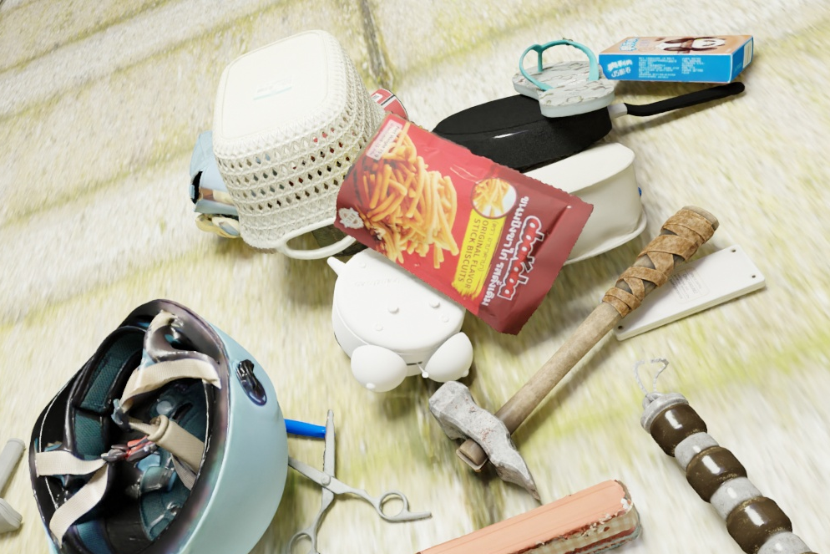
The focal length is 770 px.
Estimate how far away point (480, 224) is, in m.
0.661
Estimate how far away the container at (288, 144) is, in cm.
82.1
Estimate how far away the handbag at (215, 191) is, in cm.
98.1
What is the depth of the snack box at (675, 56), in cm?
88.5
